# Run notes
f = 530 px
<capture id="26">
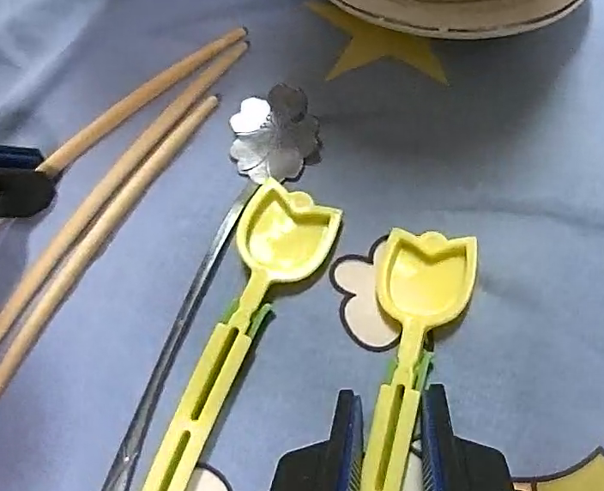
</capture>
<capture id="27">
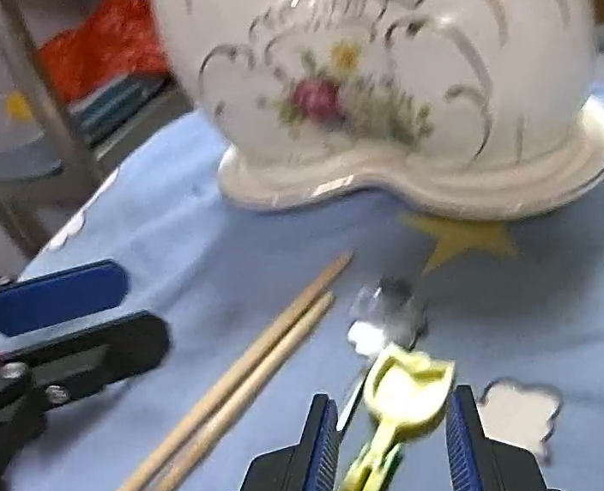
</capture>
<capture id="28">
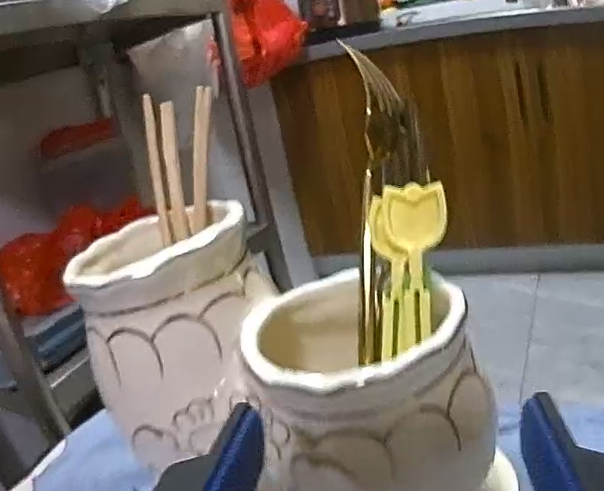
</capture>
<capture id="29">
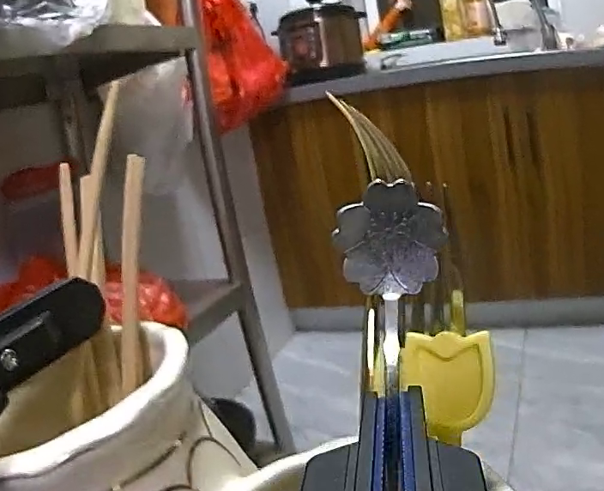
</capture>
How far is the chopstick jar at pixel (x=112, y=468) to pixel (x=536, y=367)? 132.9 centimetres.
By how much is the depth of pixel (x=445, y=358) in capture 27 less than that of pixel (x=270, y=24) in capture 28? 120.9 centimetres.
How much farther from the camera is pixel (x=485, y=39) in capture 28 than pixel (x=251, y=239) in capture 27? 108.3 centimetres.
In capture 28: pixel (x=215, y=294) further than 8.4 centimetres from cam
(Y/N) Y.
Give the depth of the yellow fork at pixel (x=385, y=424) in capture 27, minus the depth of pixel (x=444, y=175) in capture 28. -138.4 centimetres.
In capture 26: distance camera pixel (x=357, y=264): 13.8 centimetres.
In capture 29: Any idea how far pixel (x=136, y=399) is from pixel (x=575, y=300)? 148.8 centimetres.
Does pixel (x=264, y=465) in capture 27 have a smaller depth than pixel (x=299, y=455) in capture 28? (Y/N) Y.
